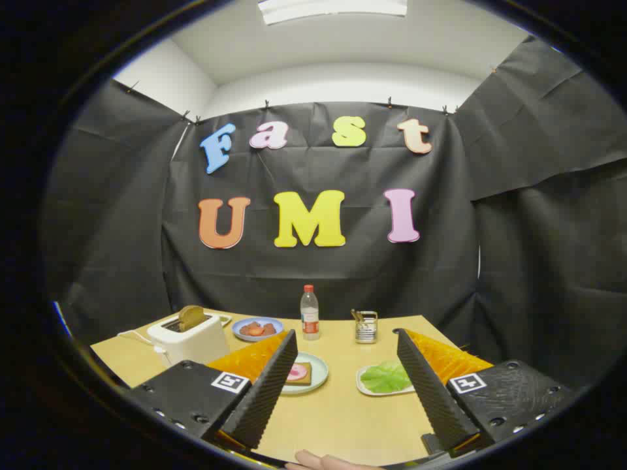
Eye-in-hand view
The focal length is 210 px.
(1) Would pixel (423, 242) be farther from the viewpoint than pixel (358, 348)? True or false?
Solution: True
(2) How far into the scene is pixel (387, 262), counting from the camera in centimeters? Round it.
Solution: 102
(3) As seen in the photo, which lies farther from the camera: pixel (511, 226) or pixel (407, 286)?
Solution: pixel (407, 286)
(4) For this image, determine the depth of pixel (284, 272). I need it in centimeters. Round it.
Solution: 107
(5) What's the z-distance of pixel (407, 186) from the camera in centimeters? Round it.
Solution: 102
(6) Give me the direct distance from pixel (284, 272) to pixel (407, 286). I need it in centimeters. Round it.
Solution: 66
(7) Please give distance of pixel (423, 242) from pixel (511, 226). I need it in centimeters. Round it.
Solution: 49
